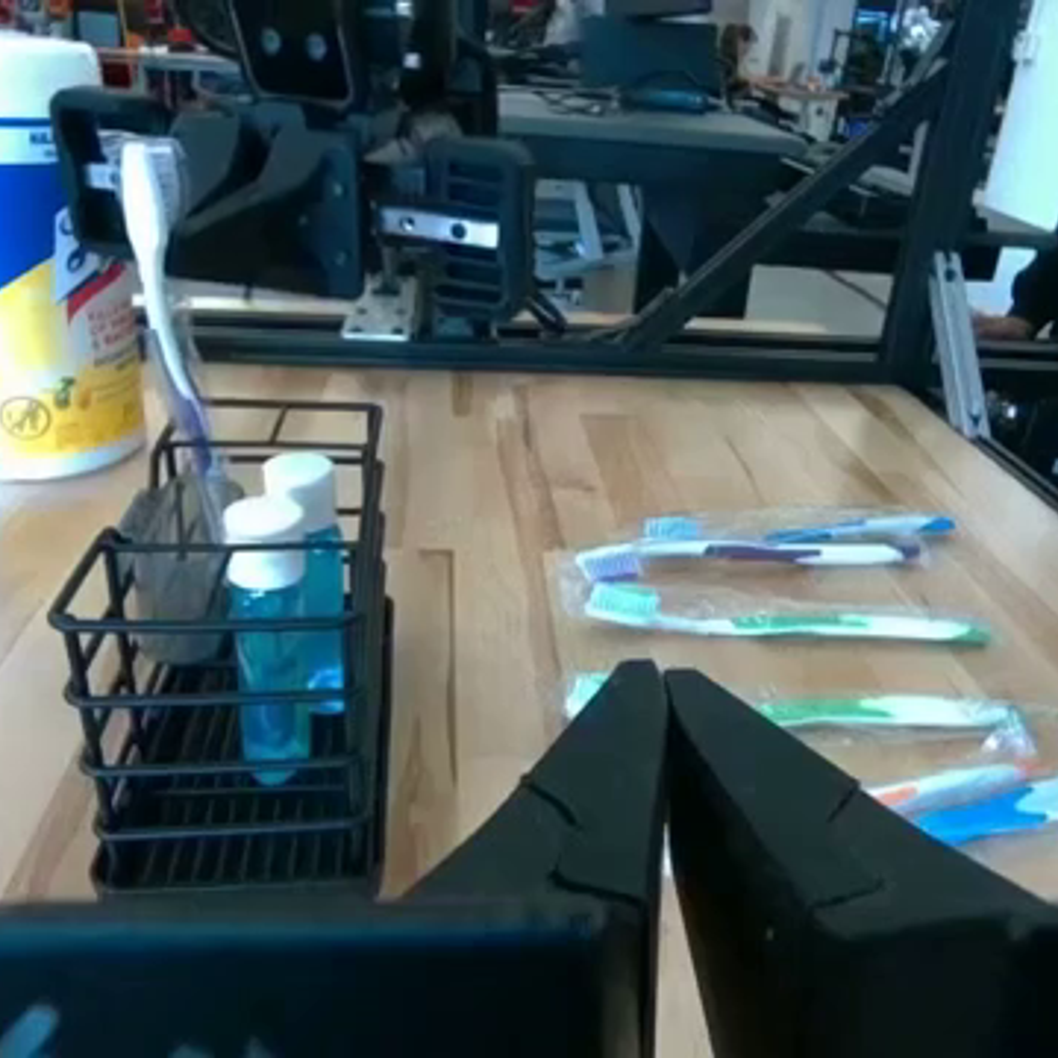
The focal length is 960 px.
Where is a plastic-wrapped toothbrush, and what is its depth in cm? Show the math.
Location: (621, 603)
Endpoints: (586, 603), (987, 634)
Span in the image = sqrt((987 - 586)**2 + (634 - 603)**2) = 402 px
Real span ~ 17.9 cm
Depth = focal length * real span / span in the image = 960 * 17.9 / 402 = 42.7 cm
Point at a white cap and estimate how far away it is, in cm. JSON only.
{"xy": [263, 518], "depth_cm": 26.6}
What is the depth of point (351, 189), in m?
0.33
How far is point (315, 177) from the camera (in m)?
0.33
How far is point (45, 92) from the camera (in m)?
0.41
